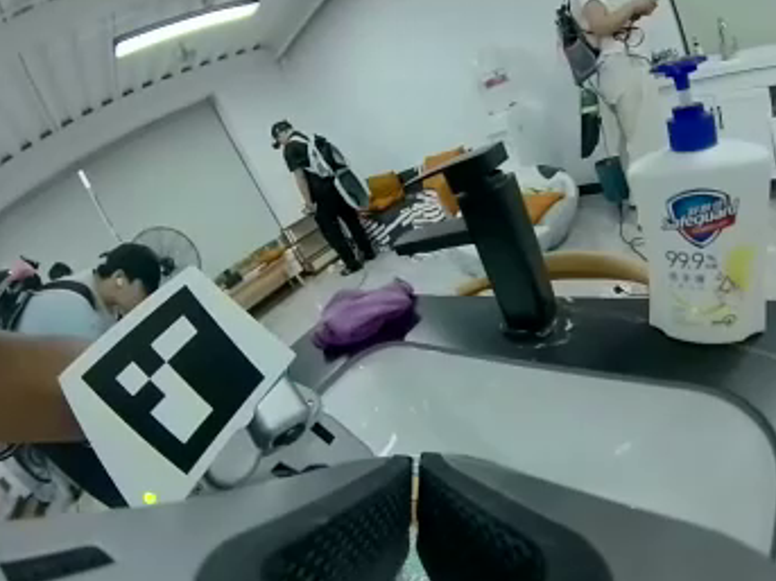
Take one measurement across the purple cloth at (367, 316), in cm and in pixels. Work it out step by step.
Physical span ≈ 14.9 cm
Edges: (315, 327), (412, 308)
Span in pixels = √((412 − 315)² + (327 − 308)²) = 99 px
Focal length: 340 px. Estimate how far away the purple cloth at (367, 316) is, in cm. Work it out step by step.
Distance = focal length × physical span / span in pixels = 340 × 14.9 / 99 = 51.2 cm
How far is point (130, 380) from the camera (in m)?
0.095
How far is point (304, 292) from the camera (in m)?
3.708
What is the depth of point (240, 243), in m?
3.931
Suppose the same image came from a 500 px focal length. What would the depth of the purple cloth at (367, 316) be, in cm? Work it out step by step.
Distance = focal length × physical span / span in pixels = 500 × 14.9 / 99 = 75.3 cm
